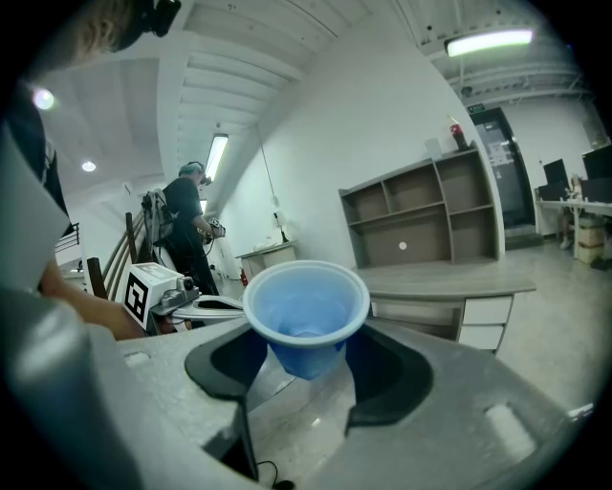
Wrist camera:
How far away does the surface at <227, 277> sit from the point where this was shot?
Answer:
15.9ft
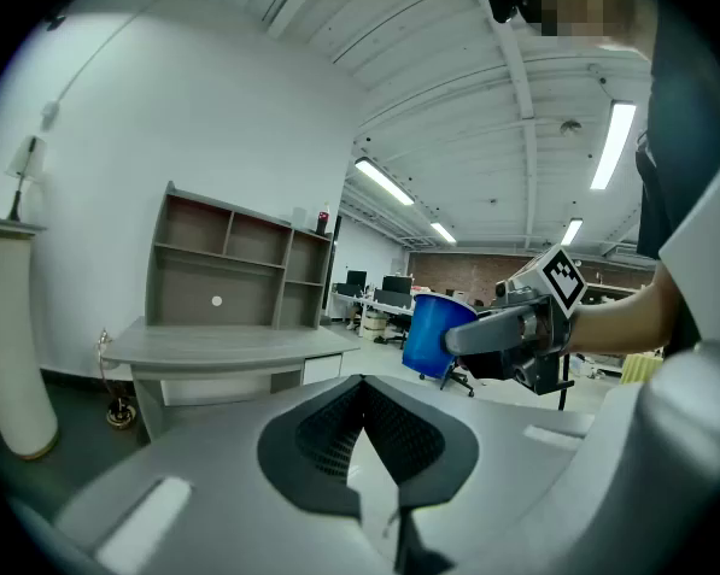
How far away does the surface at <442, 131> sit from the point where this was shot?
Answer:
5.4ft
